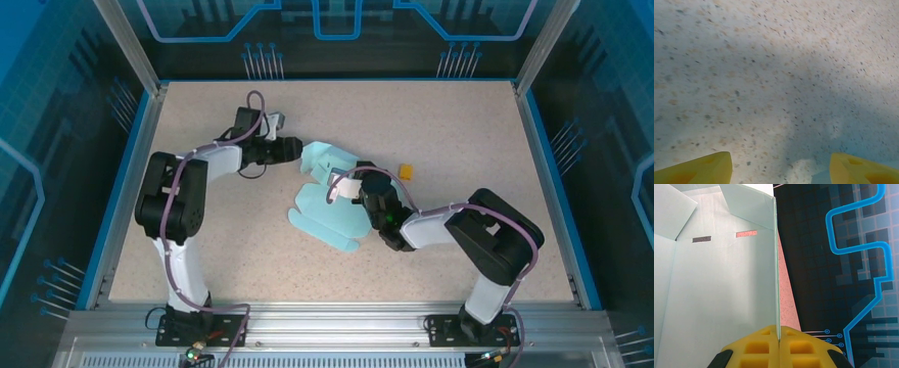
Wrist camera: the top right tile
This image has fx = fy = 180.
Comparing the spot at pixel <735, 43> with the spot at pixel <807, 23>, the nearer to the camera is the spot at pixel <735, 43>.
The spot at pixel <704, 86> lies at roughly 12 cm from the camera.
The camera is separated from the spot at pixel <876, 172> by 7 cm.
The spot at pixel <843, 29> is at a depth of 22 cm.
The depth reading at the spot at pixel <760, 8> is 16 cm.
